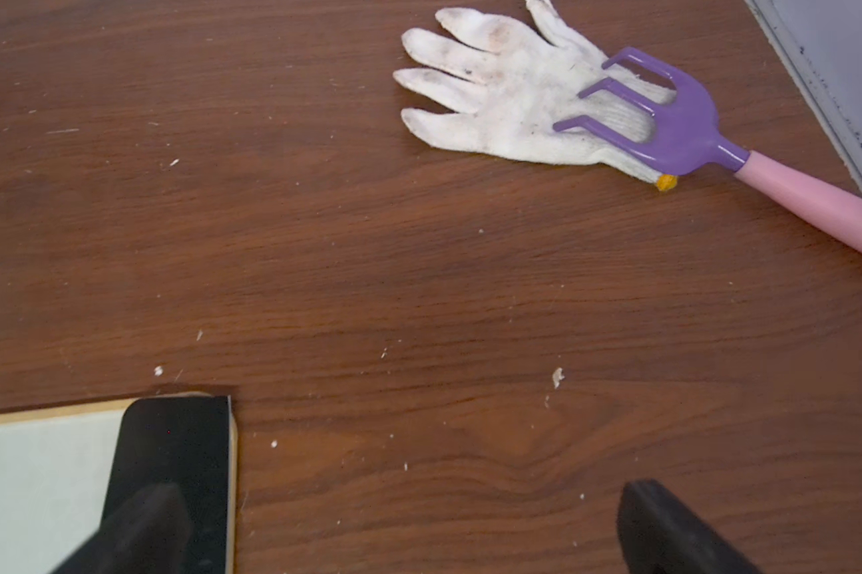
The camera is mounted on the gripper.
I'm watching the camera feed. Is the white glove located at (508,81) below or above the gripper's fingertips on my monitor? above
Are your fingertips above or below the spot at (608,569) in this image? above
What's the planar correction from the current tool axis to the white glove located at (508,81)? right: 92 millimeters; up: 37 millimeters
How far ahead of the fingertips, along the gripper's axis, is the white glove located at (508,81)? 286 millimeters
